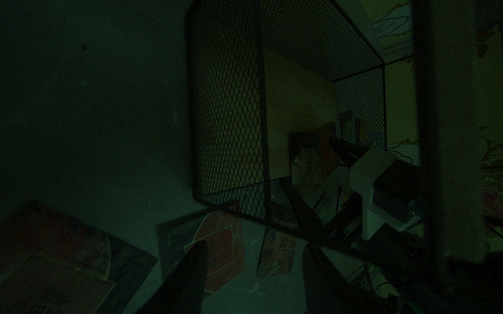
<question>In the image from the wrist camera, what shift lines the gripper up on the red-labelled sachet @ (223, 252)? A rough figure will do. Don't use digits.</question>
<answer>Left thirty-one millimetres, then down eighty-six millimetres.</answer>
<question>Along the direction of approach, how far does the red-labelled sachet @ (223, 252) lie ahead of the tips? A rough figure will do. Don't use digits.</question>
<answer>Fifty-nine millimetres.</answer>
